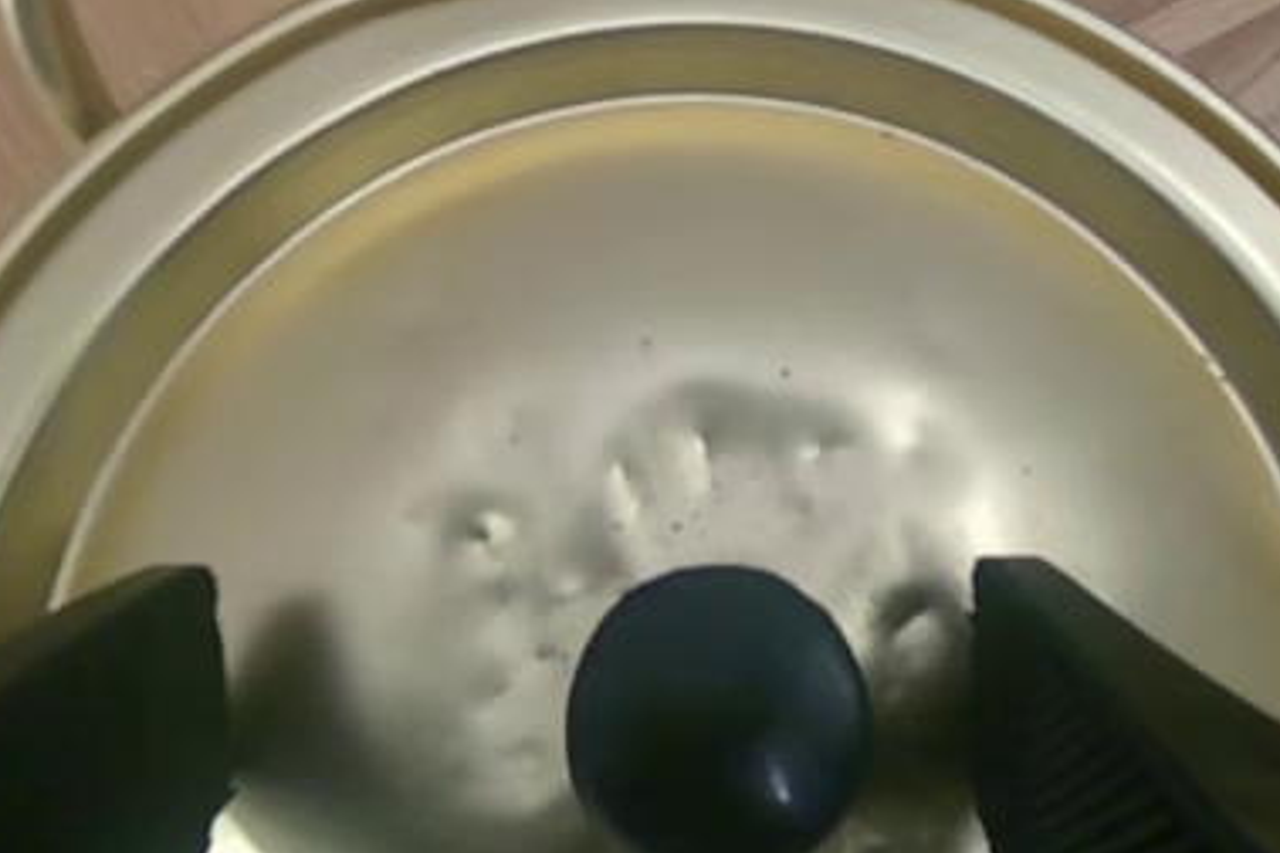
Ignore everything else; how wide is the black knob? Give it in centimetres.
2.4
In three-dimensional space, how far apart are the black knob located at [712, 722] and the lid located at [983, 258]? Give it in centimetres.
6.5
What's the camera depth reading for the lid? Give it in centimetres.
14.6
